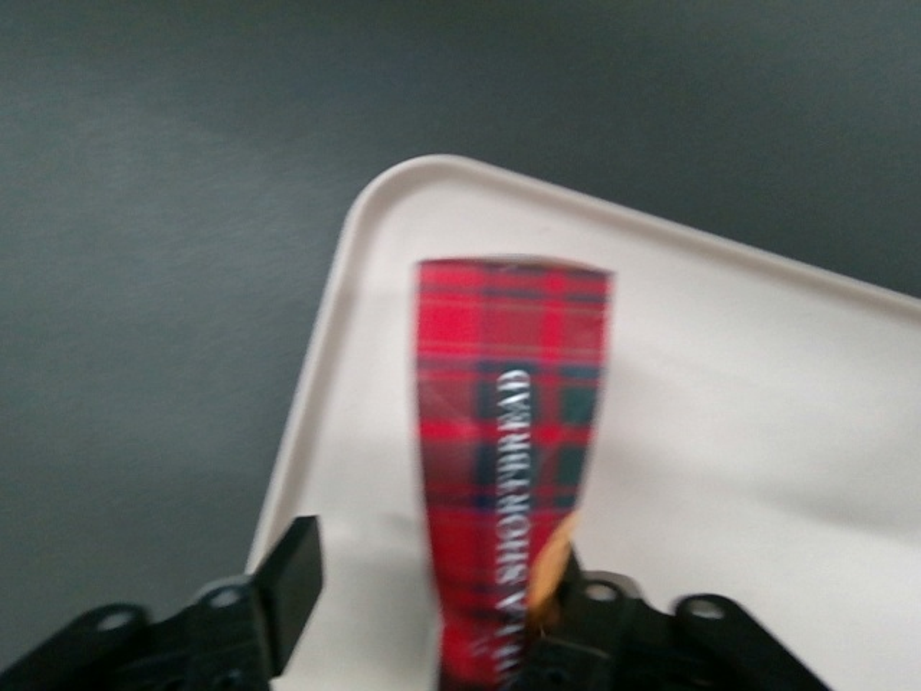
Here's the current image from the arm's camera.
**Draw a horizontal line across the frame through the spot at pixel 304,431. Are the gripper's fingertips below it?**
Yes.

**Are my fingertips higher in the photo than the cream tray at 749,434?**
No.

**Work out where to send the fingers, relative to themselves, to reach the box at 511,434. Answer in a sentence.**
Expressed in the hand's own frame, the displacement to the box at 511,434 is 0.8 in right, 1.8 in up and 1.9 in back.

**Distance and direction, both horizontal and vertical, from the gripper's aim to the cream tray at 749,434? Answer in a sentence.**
For a straight-on approach to the cream tray at 749,434, shift the end effector 4.9 in right and 0.4 in up.

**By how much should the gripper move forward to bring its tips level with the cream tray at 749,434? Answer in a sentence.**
The axial distance from the jaws to the cream tray at 749,434 is 2.2 in.

